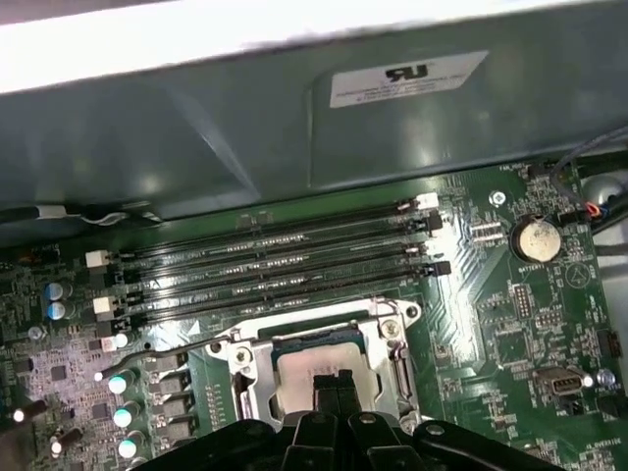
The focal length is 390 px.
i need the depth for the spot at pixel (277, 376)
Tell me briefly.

The spot at pixel (277, 376) lies at roughly 17.6 cm from the camera.

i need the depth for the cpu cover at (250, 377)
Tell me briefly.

The cpu cover at (250, 377) lies at roughly 17.9 cm from the camera.

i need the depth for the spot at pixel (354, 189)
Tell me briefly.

The spot at pixel (354, 189) lies at roughly 18.1 cm from the camera.

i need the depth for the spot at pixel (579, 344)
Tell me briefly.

The spot at pixel (579, 344) lies at roughly 18.7 cm from the camera.

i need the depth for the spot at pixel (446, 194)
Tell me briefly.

The spot at pixel (446, 194) lies at roughly 19.0 cm from the camera.

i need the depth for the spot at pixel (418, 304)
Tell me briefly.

The spot at pixel (418, 304) lies at roughly 18.6 cm from the camera.

